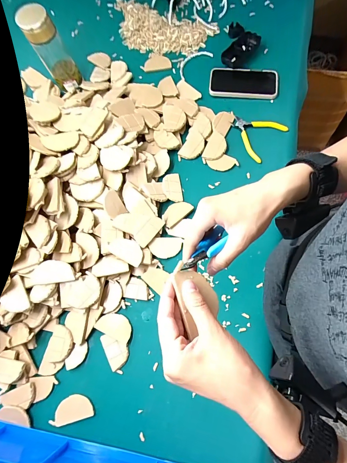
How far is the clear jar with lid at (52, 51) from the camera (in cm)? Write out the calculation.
Opposite edges: (22, 5), (76, 87)
Actual span ≈ 22.6 cm
Span in the image = sqrt((76 - 22)^2 + (87 - 5)^2) = 98 px
Focal length ≈ 250 px
Distance = focal length * actual span / span in the image = 250 * 22.6 / 98 = 57.7 cm
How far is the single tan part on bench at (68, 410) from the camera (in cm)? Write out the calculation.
Opposite edges: (48, 422), (93, 407)
Actual span ≈ 8.8 cm
Span in the image = sqrt((93 - 48)^2 + (422 - 407)^2) = 47 px
Distance = focal length * actual span / span in the image = 250 * 8.8 / 47 = 46.8 cm
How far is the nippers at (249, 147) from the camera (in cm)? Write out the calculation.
Opposite edges: (234, 126), (287, 126)
Actual span ≈ 12.2 cm
Span in the image = 287 - 234 = 53 px
Distance = focal length * actual span / span in the image = 250 * 12.2 / 53 = 57.5 cm
